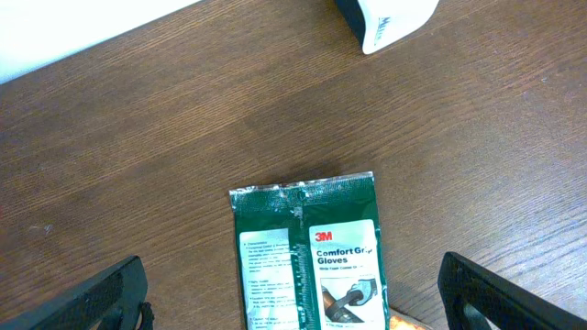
Prompt: What lateral correction lines the TCP up with the packet located at (306,223)? Report lengths in centimetres.
Response: The side offset from the fingertips to the packet located at (306,223) works out to 1.2 cm right.

Prompt: how much further forward from fingertips to the packet located at (306,223)
Report lengths in centimetres.
Response: Ignoring sideways offset, the packet located at (306,223) is ahead of the fingertips along the tool axis by 16.0 cm.

